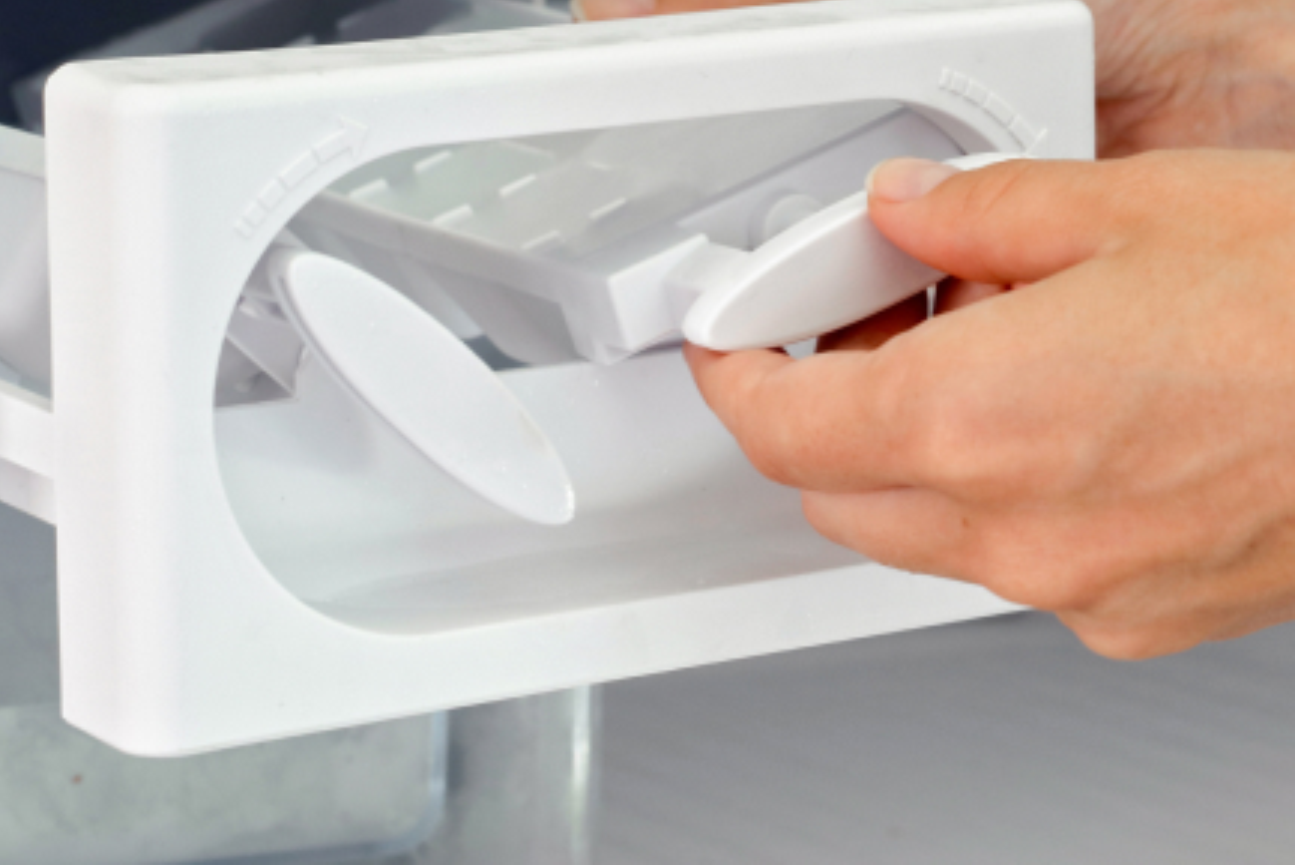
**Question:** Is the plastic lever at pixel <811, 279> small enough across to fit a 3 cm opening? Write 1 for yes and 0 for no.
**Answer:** 1

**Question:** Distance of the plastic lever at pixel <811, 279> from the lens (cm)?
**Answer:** 48.9

